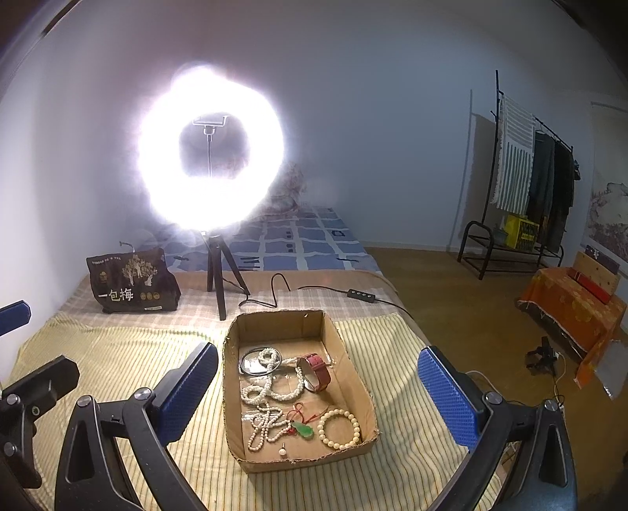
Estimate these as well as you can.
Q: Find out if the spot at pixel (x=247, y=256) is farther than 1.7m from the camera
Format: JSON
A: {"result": false}
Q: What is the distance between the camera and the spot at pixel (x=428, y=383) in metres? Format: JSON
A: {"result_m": 0.09}
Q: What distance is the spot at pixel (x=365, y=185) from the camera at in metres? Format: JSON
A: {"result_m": 1.73}
